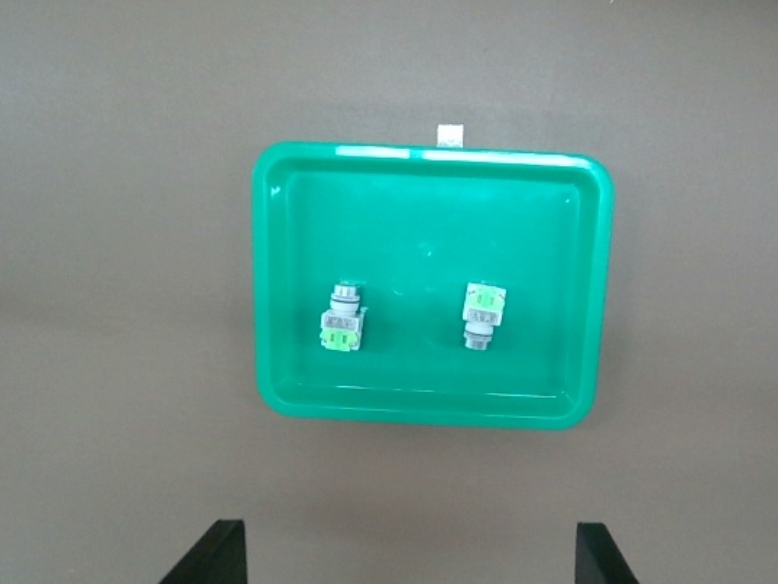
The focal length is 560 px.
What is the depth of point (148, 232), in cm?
55.4
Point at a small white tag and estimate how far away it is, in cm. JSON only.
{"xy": [449, 132], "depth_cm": 53.0}
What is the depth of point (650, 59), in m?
0.51
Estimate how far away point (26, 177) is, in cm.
54.5
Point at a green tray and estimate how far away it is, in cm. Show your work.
Pixel: (394, 221)
Opposite edges: (254, 277), (604, 294)
Apparent size = √((604 − 254)² + (294 − 277)²) = 350 px
True size ≈ 33.1 cm
Distance = focal length × true size / apparent size = 560 × 33.1 / 350 = 53.0 cm
